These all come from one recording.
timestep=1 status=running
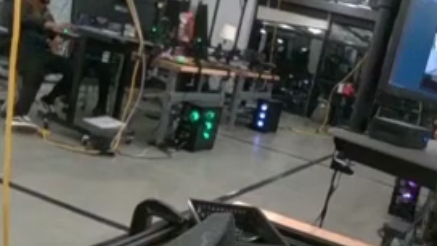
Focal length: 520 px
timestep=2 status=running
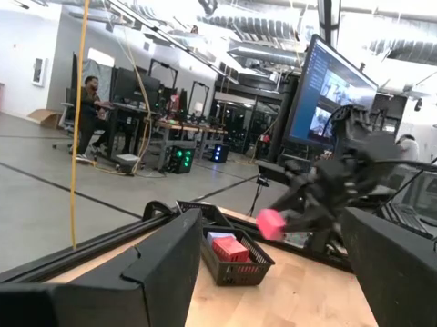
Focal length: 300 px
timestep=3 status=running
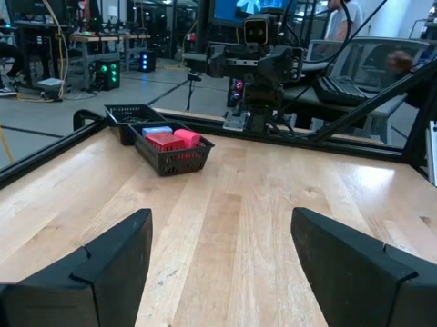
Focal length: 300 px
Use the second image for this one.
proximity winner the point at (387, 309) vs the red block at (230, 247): the point at (387, 309)
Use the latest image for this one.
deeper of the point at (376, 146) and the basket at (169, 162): the point at (376, 146)
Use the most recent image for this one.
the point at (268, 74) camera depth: 1.7 feet
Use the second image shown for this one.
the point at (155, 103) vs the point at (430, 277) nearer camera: the point at (430, 277)
